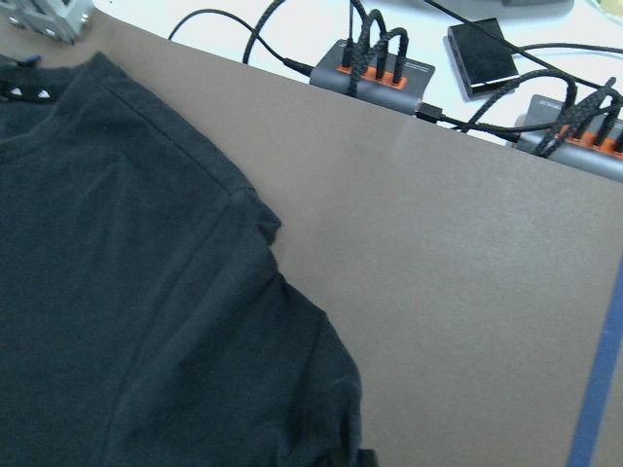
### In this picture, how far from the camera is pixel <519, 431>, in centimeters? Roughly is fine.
22

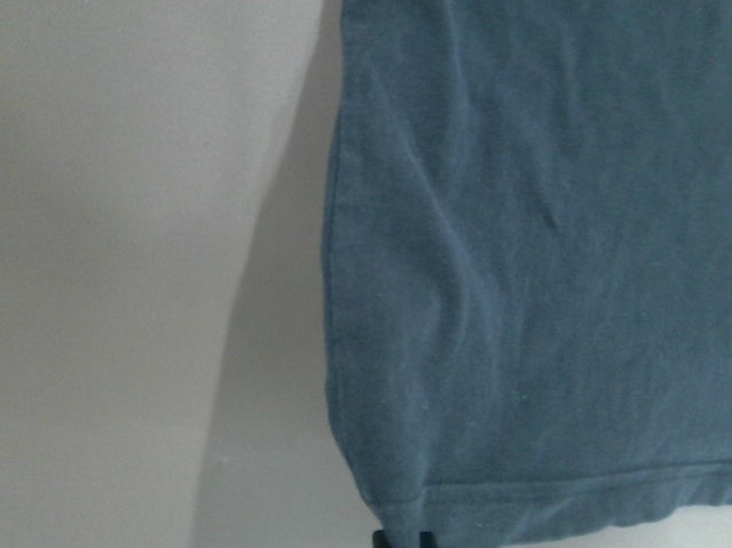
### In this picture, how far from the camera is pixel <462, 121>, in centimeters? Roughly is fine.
18

